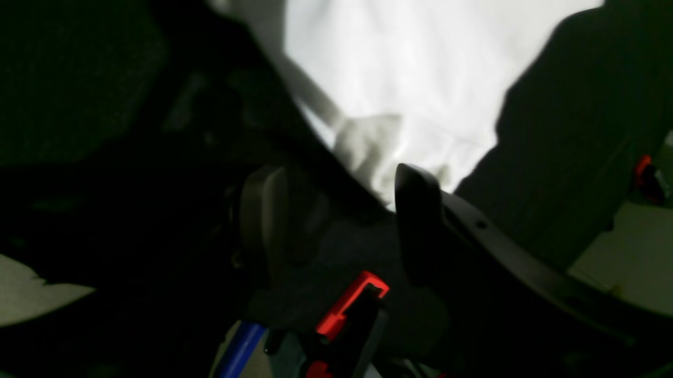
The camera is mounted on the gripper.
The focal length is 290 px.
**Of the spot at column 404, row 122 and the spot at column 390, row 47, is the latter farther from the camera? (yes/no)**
no

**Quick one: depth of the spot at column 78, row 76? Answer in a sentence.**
It's 8.9 centimeters away.

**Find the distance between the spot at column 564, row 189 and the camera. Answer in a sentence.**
The camera is 33.1 centimeters from the spot at column 564, row 189.

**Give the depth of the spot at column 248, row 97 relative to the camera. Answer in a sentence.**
That's 11.6 centimeters.

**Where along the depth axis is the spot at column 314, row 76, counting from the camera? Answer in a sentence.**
It's about 12.6 centimeters away.

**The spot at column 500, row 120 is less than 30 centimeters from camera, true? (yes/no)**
yes

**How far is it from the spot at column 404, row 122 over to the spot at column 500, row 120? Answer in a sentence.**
I get 9.6 centimeters.

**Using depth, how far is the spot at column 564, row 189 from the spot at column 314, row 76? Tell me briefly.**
34.4 centimeters or so.

